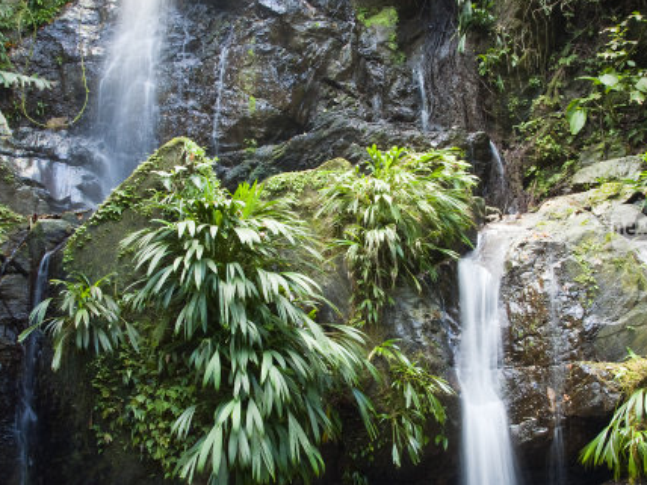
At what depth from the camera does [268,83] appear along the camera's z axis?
9.52m

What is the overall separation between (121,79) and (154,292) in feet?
20.2

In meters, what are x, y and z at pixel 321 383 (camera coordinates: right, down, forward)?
(-0.01, 1.04, 4.79)

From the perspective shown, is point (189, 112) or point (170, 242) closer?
point (170, 242)

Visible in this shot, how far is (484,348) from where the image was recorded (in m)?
5.70

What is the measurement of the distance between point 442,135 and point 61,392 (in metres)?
5.66

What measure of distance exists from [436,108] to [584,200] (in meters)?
3.13

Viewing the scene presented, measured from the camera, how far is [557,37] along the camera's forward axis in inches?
381

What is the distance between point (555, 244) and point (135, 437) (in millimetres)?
4011

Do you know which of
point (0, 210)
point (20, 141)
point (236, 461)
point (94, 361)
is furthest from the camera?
point (20, 141)

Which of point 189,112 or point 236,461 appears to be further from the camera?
point 189,112

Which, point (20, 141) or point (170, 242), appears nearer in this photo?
point (170, 242)

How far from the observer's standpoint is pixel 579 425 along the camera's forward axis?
16.6ft

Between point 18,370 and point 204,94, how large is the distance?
5.24 metres

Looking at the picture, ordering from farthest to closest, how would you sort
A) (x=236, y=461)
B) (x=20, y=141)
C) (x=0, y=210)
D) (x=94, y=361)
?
(x=20, y=141)
(x=0, y=210)
(x=94, y=361)
(x=236, y=461)

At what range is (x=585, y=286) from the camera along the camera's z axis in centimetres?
568

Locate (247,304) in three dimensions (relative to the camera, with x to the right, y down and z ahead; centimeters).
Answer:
(-56, 45, 477)

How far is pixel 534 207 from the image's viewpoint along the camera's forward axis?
8808 millimetres

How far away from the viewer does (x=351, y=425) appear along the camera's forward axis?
519cm

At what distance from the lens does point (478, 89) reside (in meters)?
9.63

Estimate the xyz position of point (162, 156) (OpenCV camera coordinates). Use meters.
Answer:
(-1.51, -0.81, 6.07)

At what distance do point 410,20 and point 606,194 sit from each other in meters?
4.79

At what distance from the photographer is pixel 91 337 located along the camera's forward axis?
521 centimetres
